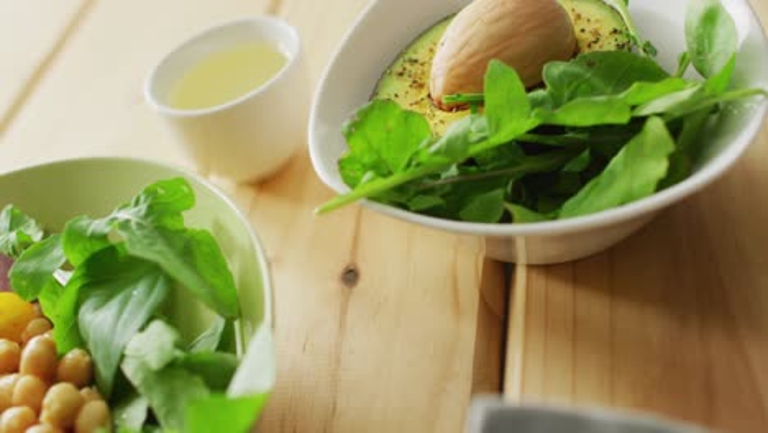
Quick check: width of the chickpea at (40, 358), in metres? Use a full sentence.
Side to side, the width of the chickpea at (40, 358) is about 0.011m.

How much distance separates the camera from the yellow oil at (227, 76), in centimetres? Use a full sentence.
Measured from the camera, the yellow oil at (227, 76) is 42.0cm away.

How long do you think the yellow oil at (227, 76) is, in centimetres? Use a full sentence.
End to end, the yellow oil at (227, 76) spans about 4.0cm.

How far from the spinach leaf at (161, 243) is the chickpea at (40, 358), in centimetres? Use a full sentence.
The actual distance between the chickpea at (40, 358) and the spinach leaf at (161, 243) is close to 4.2cm.

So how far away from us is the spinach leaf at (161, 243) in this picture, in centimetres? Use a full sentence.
The spinach leaf at (161, 243) appears at a camera distance of 33.3cm.

